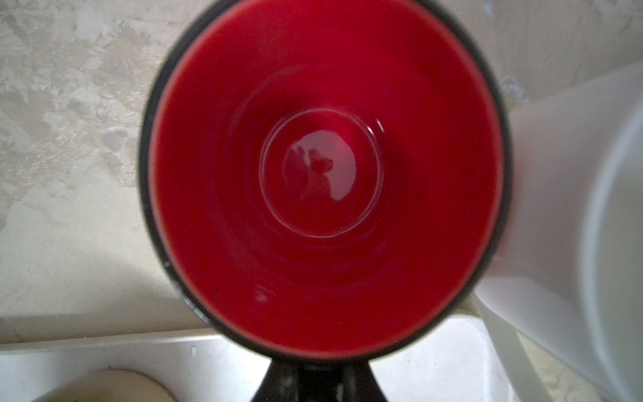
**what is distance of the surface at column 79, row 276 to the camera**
Approximately 0.141 meters

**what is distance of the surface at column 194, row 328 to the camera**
Approximately 0.144 meters

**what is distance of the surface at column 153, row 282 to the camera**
Approximately 0.143 meters

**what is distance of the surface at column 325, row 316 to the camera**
Approximately 0.074 meters

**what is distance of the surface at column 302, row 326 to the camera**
Approximately 0.070 meters

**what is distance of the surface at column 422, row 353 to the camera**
Approximately 0.146 meters

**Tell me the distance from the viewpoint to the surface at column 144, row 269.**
Approximately 0.142 meters

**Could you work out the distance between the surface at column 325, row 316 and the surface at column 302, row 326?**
Approximately 0.008 meters

